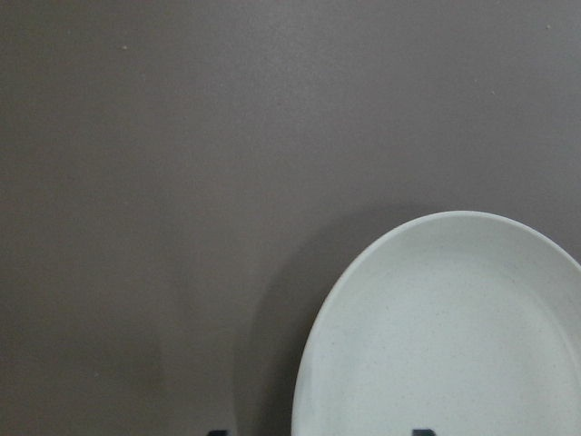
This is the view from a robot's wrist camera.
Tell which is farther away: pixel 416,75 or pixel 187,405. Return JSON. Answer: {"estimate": "pixel 416,75"}
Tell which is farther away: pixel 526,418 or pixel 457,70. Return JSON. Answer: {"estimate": "pixel 457,70"}
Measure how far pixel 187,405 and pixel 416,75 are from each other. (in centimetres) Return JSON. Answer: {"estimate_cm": 22.1}
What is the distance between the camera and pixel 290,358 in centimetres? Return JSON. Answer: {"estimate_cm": 19.8}
